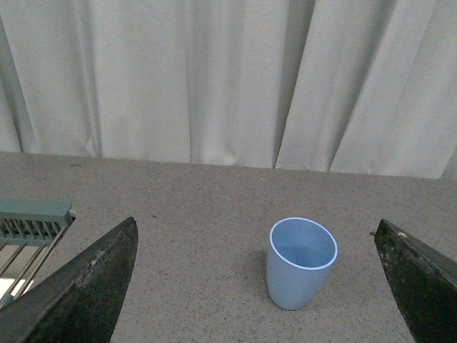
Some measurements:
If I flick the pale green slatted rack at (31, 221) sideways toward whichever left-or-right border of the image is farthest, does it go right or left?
right
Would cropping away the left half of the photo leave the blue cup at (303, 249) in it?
yes
